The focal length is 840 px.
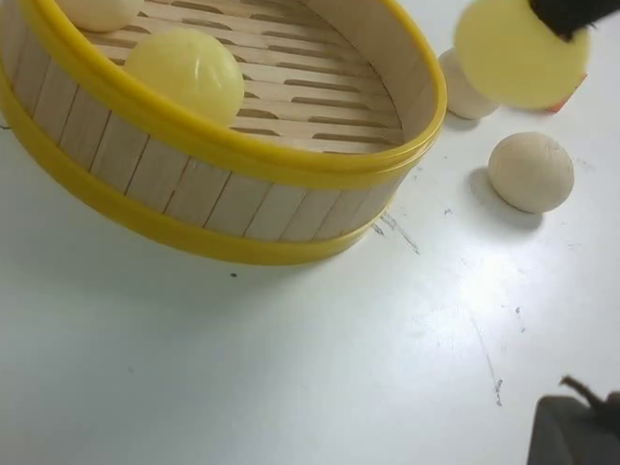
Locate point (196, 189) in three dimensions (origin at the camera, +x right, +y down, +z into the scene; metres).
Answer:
(-0.048, -0.018, 0.353)

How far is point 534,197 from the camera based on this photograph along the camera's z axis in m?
0.51

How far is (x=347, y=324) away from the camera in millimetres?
391

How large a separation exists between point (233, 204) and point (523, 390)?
0.17m

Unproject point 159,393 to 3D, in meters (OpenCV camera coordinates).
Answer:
(-0.058, 0.062, 0.320)

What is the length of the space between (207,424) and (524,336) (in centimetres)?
19.6

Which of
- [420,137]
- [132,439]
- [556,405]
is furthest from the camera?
[420,137]

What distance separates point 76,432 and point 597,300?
0.32 metres

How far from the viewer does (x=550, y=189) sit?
19.97 inches

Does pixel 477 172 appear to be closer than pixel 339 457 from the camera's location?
No

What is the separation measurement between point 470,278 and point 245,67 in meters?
0.17

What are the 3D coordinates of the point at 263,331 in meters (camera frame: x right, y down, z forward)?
(-0.020, 0.043, 0.366)

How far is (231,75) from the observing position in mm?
377

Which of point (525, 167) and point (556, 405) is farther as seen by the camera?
point (525, 167)

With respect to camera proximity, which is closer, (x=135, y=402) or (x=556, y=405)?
(x=556, y=405)

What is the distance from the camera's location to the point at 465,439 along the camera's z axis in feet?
1.24

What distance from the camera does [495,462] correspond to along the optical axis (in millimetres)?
375

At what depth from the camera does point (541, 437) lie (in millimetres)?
113

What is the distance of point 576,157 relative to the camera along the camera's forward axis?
0.60 metres

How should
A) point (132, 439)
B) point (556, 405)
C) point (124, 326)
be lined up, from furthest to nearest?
point (124, 326) > point (132, 439) > point (556, 405)

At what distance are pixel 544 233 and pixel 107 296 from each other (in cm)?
28.9

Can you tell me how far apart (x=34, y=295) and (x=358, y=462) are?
0.14 metres

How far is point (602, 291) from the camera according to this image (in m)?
0.51
